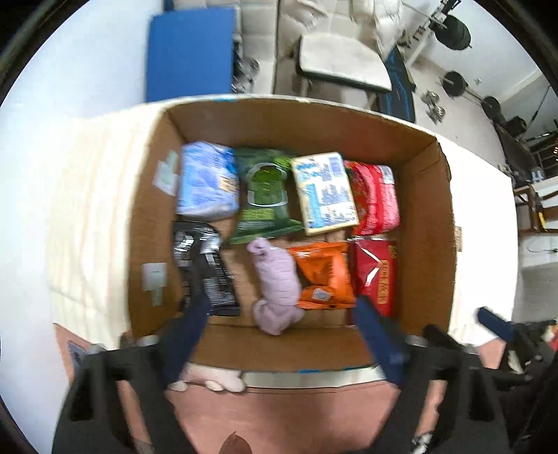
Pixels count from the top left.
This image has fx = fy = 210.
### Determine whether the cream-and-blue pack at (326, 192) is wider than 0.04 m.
yes

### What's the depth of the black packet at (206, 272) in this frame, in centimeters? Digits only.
23.0

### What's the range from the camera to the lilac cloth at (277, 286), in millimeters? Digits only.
223

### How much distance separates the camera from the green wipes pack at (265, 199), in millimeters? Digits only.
224

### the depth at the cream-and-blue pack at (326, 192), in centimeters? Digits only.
23.2

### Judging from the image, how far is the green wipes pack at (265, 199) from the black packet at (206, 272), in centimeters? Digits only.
10.6

